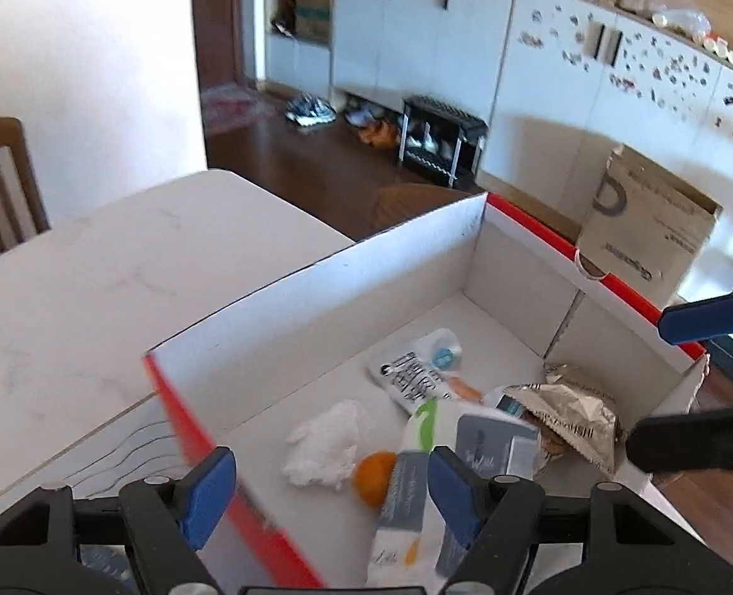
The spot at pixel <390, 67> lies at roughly 213.9cm from the camera.
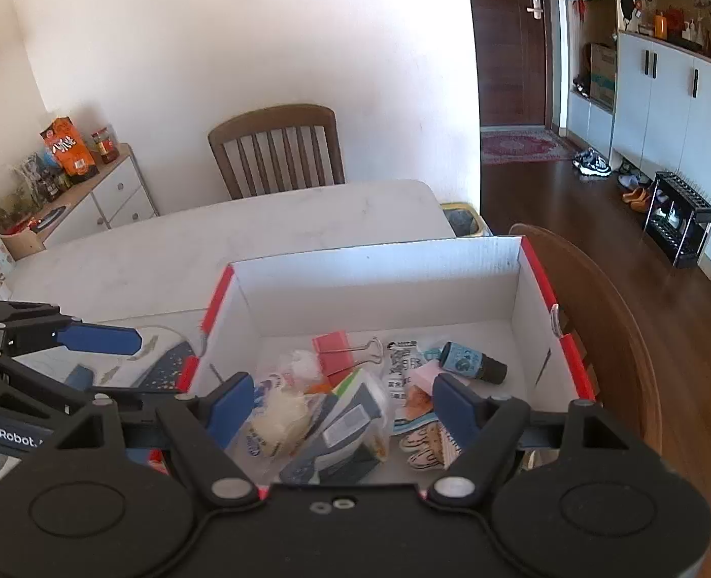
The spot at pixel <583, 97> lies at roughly 208.3cm from the camera.
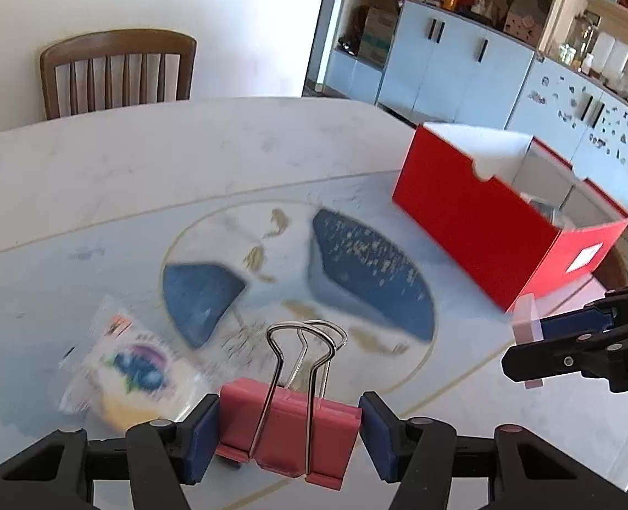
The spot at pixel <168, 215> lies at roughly 39.3cm from the camera.
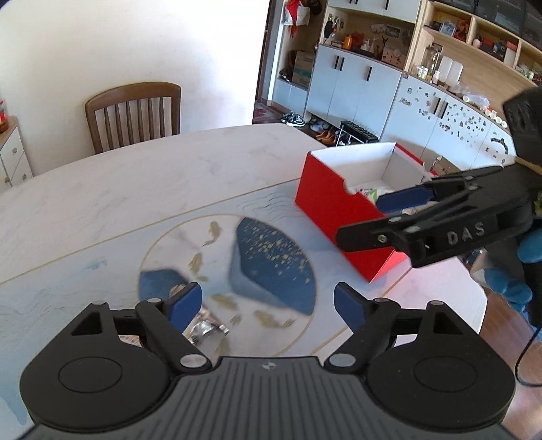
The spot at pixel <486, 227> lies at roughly 9.2cm from the camera.
